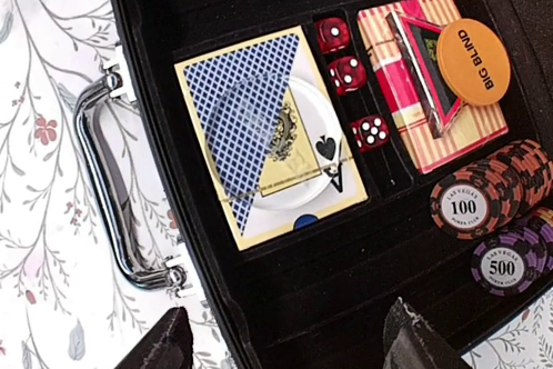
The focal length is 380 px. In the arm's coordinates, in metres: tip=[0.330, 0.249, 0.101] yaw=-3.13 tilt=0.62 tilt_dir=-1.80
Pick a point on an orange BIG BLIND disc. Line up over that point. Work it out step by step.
Orange BIG BLIND disc: pixel (473, 60)
Where the gripper would land: (260, 272)
Offset right in the image ≈ 0.111 m
Offset up in the image ≈ 0.100 m
Image right, in the arm's axes = (cos(yaw), sin(yaw)) = (cos(-3.13), sin(-3.13)) = (-1.000, -0.012)
Image up, in the arm's axes = (-sin(yaw), cos(yaw)) = (0.012, -1.000)
Move = offset right * image right + offset up * image up = 0.111 * (-1.000, -0.012) + 0.100 * (0.012, -1.000) = (-0.110, -0.101) m
Target = tip + move = (0.330, 0.249) + (-0.110, -0.101) = (0.220, 0.148) m
Distance to move = sqrt((-0.110)^2 + (-0.101)^2) = 0.149 m
Lined up already (within 0.02 m)? 0.149 >= 0.02, so no
